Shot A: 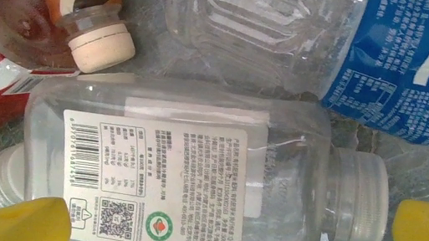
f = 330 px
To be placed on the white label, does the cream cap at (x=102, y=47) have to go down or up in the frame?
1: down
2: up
1
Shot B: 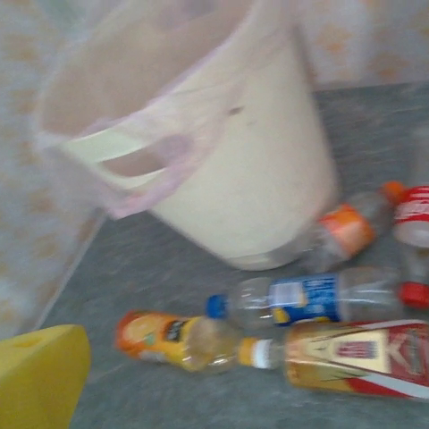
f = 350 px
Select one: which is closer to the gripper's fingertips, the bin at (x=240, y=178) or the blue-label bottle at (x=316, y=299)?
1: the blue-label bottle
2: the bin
2
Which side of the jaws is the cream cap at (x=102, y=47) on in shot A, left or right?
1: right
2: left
2
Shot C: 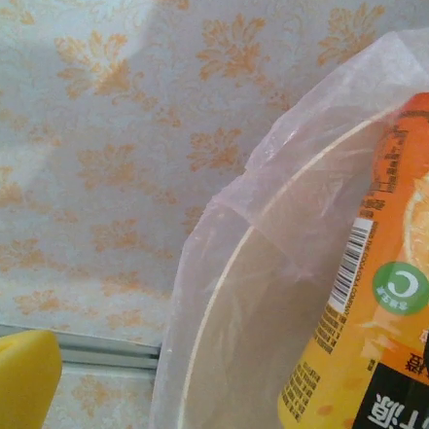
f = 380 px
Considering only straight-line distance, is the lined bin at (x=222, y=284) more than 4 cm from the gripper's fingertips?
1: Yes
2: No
1
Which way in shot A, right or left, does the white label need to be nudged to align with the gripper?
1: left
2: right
2
